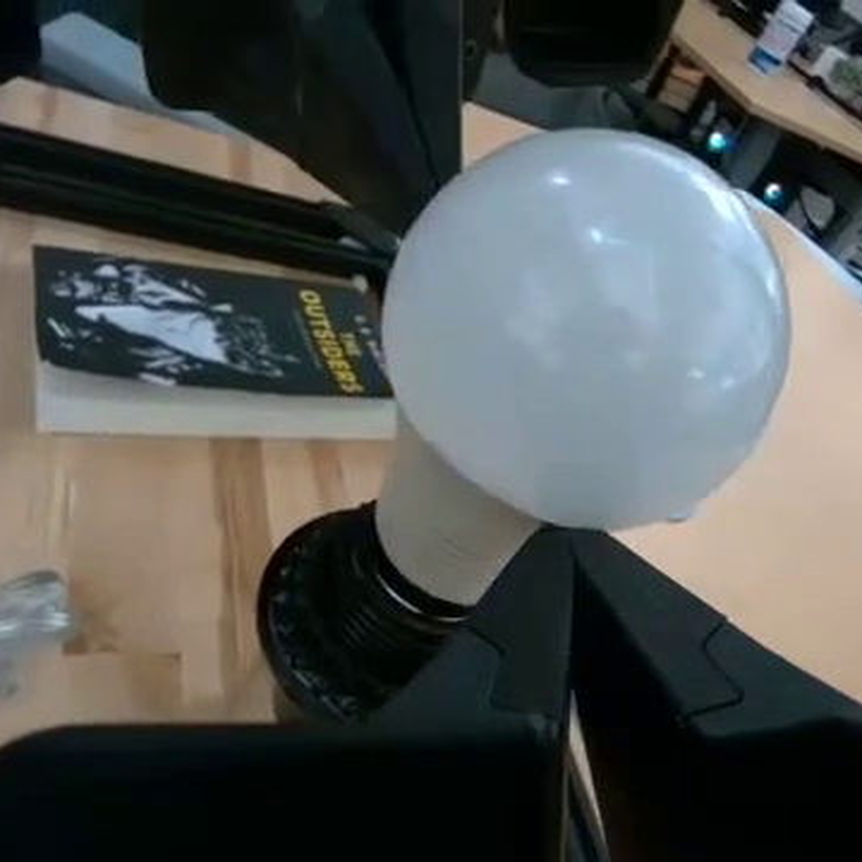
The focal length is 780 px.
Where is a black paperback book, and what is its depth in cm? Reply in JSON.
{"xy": [149, 322], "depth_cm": 44.2}
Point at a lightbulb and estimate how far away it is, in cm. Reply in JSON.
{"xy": [587, 326], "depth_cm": 10.2}
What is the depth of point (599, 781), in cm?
8.8
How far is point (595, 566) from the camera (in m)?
0.091
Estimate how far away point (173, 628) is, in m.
0.340
